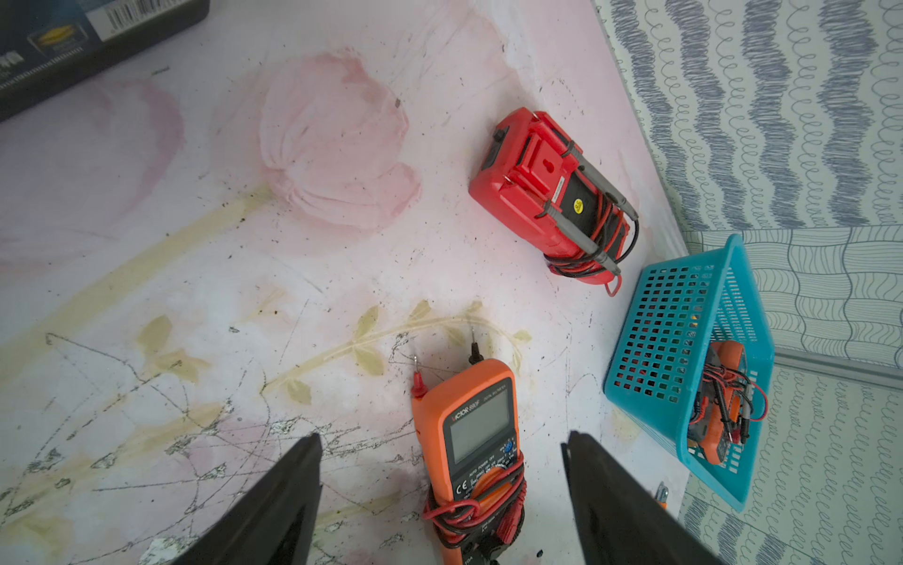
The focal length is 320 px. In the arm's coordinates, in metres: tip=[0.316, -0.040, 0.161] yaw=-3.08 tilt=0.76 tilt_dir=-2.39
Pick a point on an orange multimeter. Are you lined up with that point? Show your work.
Orange multimeter: pixel (479, 430)
Where the gripper would land if lowered vertically: (317, 352)
Offset right in the picture ≈ 0.102 m
Offset up in the picture ≈ -0.060 m
Picture right, in the arm's axes = (cos(yaw), sin(yaw)) = (cos(-3.08), sin(-3.08)) = (-0.998, -0.062)
Picture up, in the arm's axes = (-sin(yaw), cos(yaw)) = (0.062, -0.998)
Move = offset right * picture right + offset up * picture up = 0.102 * (-0.998, -0.062) + (-0.060) * (0.062, -0.998) = (-0.106, 0.054) m
Target = tip + move = (0.316, -0.040) + (-0.106, 0.054) = (0.210, 0.014) m
Length of the move = sqrt((-0.106)^2 + 0.054^2) = 0.119 m
Lined up (within 0.02 m)? 0.119 >= 0.02, so no
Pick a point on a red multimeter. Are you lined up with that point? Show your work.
Red multimeter: pixel (547, 196)
Where the gripper would land if lowered vertically: (317, 352)
Offset right in the picture ≈ 0.173 m
Offset up in the picture ≈ 0.110 m
Picture right, in the arm's axes = (cos(yaw), sin(yaw)) = (cos(-3.08), sin(-3.08)) = (-0.998, -0.062)
Picture up, in the arm's axes = (-sin(yaw), cos(yaw)) = (0.062, -0.998)
Move = offset right * picture right + offset up * picture up = 0.173 * (-0.998, -0.062) + 0.110 * (0.062, -0.998) = (-0.166, -0.121) m
Target = tip + move = (0.316, -0.040) + (-0.166, -0.121) = (0.150, -0.161) m
Length of the move = sqrt((-0.166)^2 + (-0.121)^2) = 0.205 m
Lined up (within 0.02 m)? 0.205 >= 0.02, so no
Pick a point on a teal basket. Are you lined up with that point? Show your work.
Teal basket: pixel (669, 342)
Where the gripper would land if lowered vertically: (317, 352)
Offset right in the picture ≈ 0.387 m
Offset up in the picture ≈ -0.032 m, ignoring height (the point only appears above the landing spot because of the viewpoint)
Picture right, in the arm's axes = (cos(yaw), sin(yaw)) = (cos(-3.08), sin(-3.08)) = (-0.998, -0.062)
Picture up, in the arm's axes = (-sin(yaw), cos(yaw)) = (0.062, -0.998)
Move = offset right * picture right + offset up * picture up = 0.387 * (-0.998, -0.062) + (-0.032) * (0.062, -0.998) = (-0.388, 0.008) m
Target = tip + move = (0.316, -0.040) + (-0.388, 0.008) = (-0.072, -0.032) m
Length of the move = sqrt((-0.388)^2 + 0.008^2) = 0.388 m
Lined up (within 0.02 m)? 0.388 >= 0.02, so no
